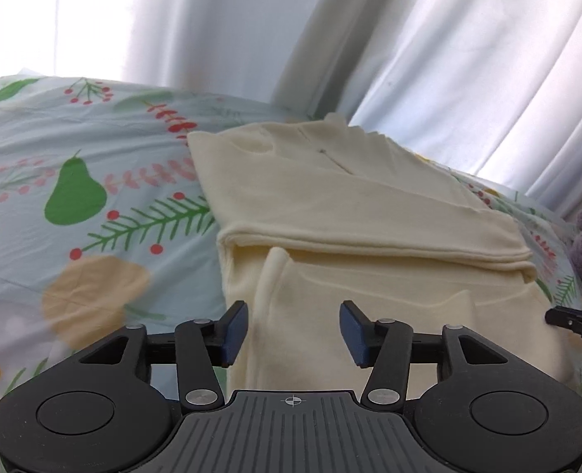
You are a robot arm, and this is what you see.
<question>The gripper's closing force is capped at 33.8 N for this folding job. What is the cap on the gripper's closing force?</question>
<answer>33.8 N</answer>
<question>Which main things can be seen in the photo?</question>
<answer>Folded cloth, printed fabric, pale curtain, black gripper</answer>
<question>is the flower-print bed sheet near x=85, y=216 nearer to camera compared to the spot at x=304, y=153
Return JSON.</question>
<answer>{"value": true}</answer>
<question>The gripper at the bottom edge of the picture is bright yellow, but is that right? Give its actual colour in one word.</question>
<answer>Black</answer>
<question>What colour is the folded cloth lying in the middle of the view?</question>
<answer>Cream</answer>
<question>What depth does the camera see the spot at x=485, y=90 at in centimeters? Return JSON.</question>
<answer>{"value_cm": 44.1}</answer>
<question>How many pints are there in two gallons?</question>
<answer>16 pints</answer>
